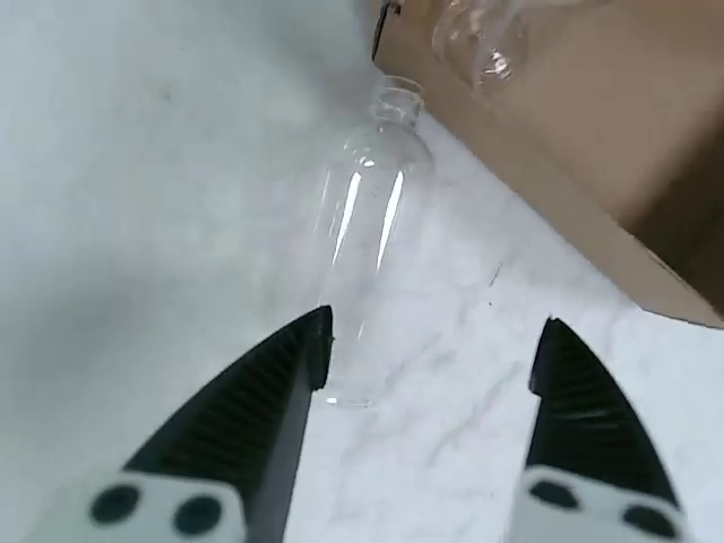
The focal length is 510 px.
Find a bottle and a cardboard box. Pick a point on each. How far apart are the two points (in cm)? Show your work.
Bottle: at (376, 187), depth ≈ 22.5 cm
Cardboard box: at (604, 132), depth ≈ 22.4 cm
Gap in the image plane ≈ 10.2 cm
Depth gap = 22.5 − 22.4 = 0.1 cm
Straight-line distance = √(gap in the image plane² + depth gap²) = √(10.2² + 0.1²) = 10.2 cm
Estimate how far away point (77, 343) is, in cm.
21.6
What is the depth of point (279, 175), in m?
0.226
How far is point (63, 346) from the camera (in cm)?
21.6
